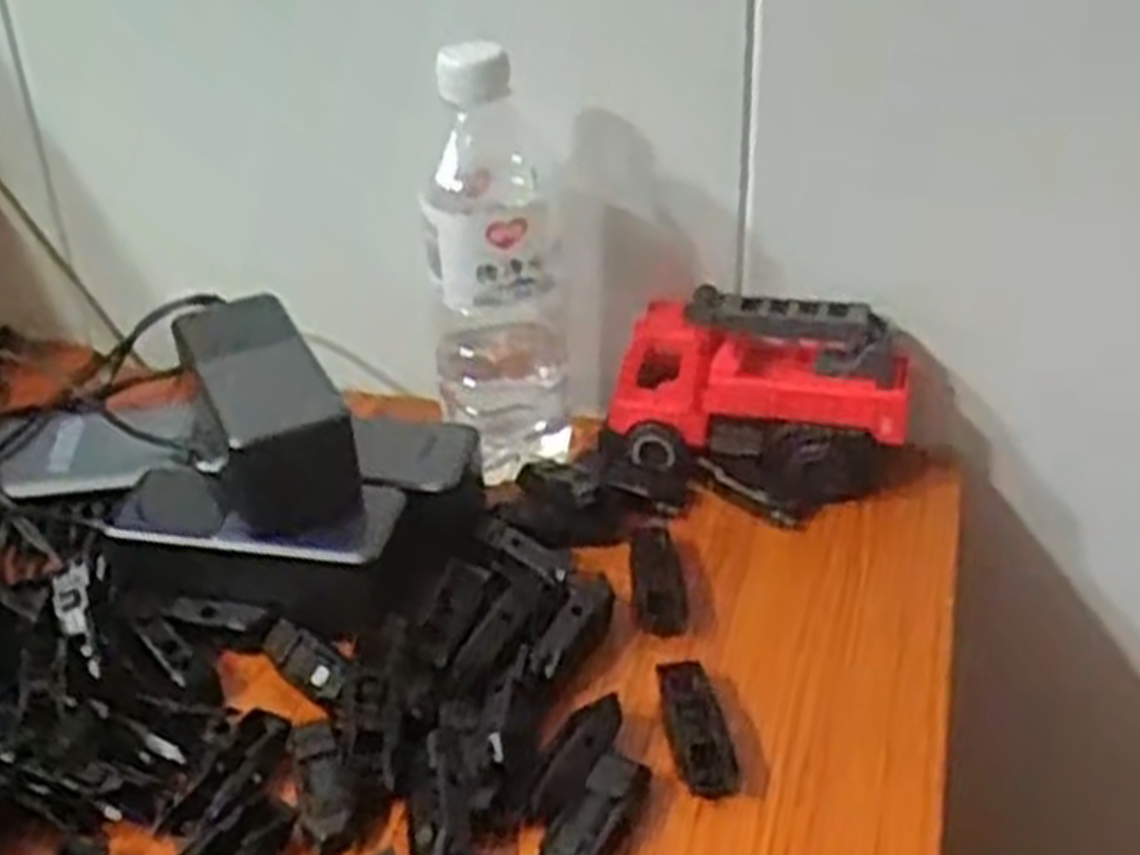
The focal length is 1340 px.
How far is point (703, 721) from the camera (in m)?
0.519
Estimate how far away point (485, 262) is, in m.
0.601
